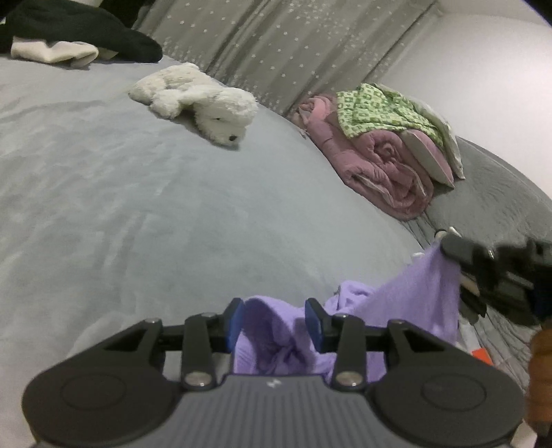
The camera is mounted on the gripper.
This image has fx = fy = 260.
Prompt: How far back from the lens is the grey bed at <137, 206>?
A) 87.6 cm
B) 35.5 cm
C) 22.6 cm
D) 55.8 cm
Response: C) 22.6 cm

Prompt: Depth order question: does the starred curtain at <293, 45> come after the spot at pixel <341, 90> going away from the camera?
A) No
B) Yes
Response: A) No

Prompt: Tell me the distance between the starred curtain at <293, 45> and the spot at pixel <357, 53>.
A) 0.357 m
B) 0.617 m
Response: B) 0.617 m

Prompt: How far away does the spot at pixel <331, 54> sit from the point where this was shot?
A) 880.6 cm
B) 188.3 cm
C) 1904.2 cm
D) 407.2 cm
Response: B) 188.3 cm

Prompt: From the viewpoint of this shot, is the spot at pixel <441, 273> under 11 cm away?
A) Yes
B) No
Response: B) No

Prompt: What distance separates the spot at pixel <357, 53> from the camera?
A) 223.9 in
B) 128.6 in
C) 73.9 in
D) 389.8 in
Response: C) 73.9 in

